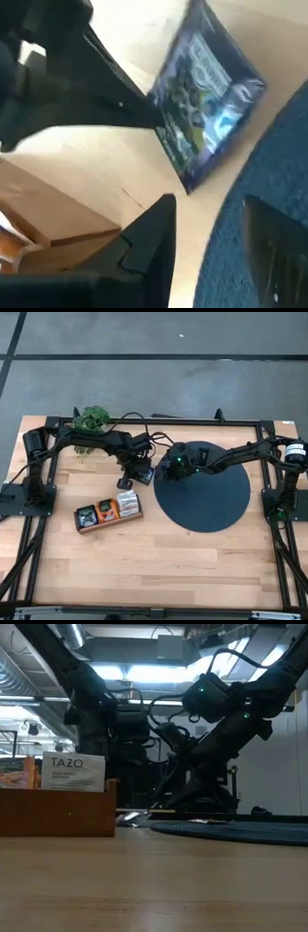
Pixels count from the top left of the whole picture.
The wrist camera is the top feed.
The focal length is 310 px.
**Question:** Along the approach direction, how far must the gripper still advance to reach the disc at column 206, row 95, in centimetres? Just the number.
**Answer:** 5.8

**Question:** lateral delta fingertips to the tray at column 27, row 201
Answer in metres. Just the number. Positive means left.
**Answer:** +0.116

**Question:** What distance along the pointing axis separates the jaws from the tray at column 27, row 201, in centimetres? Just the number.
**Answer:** 9.3

